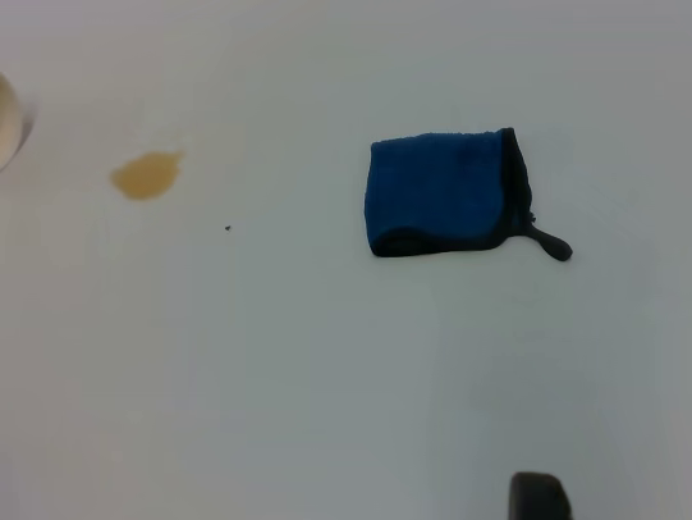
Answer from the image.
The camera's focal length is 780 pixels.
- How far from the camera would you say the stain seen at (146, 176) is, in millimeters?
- roughly 634 millimeters
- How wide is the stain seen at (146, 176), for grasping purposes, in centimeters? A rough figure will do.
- roughly 5 centimeters
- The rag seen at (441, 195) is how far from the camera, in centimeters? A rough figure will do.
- roughly 59 centimeters
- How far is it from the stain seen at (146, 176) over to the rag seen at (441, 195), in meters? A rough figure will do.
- roughly 0.24 meters
